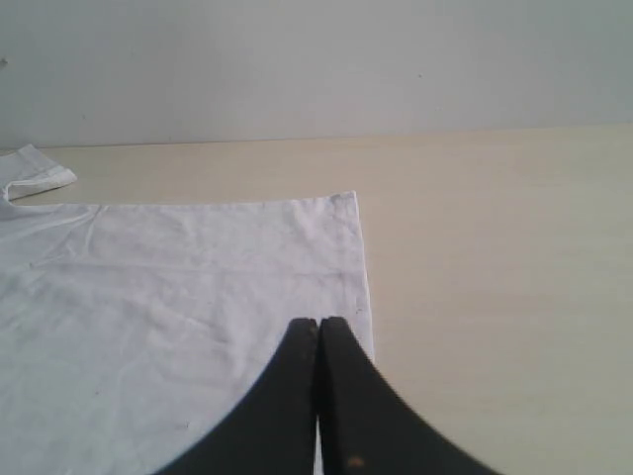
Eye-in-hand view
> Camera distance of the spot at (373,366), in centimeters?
Around 9.0 centimeters.
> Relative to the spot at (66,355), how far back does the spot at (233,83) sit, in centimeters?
It's 25.9 centimeters farther away.
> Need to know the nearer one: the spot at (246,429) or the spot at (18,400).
The spot at (246,429), it seems.
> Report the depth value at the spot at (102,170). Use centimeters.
Around 62.4 centimeters.
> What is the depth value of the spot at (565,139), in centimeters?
Around 61.8 centimeters.
